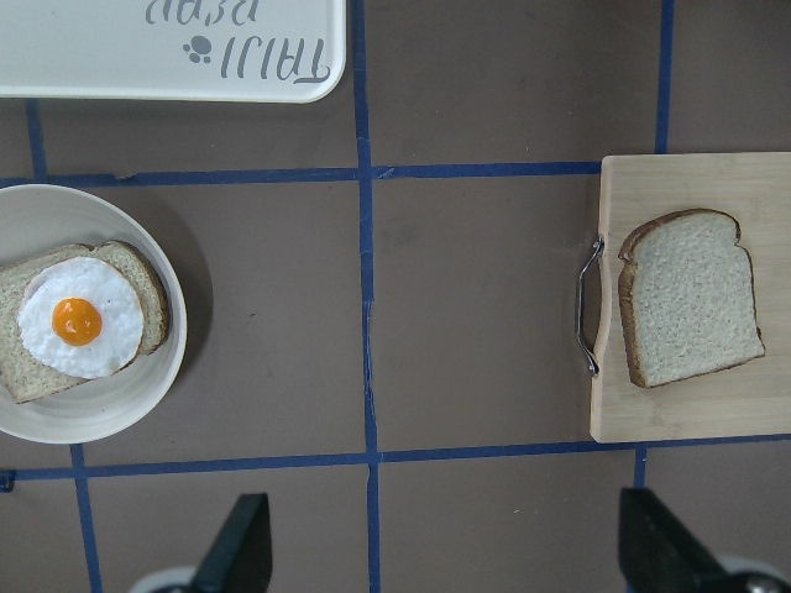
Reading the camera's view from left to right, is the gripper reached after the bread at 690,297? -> no
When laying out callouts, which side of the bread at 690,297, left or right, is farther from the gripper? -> right
